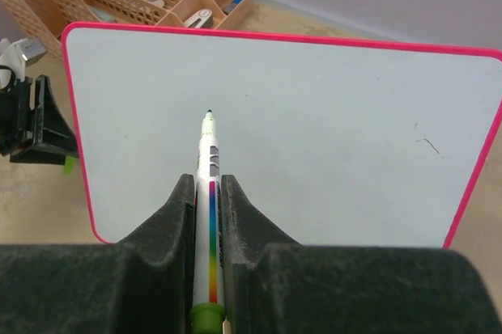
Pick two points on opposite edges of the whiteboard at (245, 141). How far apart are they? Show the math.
Actual size ≈ 41.5 cm
Edges: (76, 131), (484, 156)
Size in the image = √((484 − 76)² + (156 − 131)²) = 409 px
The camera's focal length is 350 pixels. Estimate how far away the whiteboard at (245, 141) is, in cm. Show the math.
Distance = focal length × actual size ÷ size in the image = 350 × 41.5 ÷ 409 = 35.5 cm
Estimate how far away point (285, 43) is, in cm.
31.3
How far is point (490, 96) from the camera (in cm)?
28.4
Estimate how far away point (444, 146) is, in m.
0.310
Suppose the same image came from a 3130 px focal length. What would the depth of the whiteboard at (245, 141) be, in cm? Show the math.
Distance = focal length × actual size ÷ size in the image = 3130 × 41.5 ÷ 409 = 317.6 cm
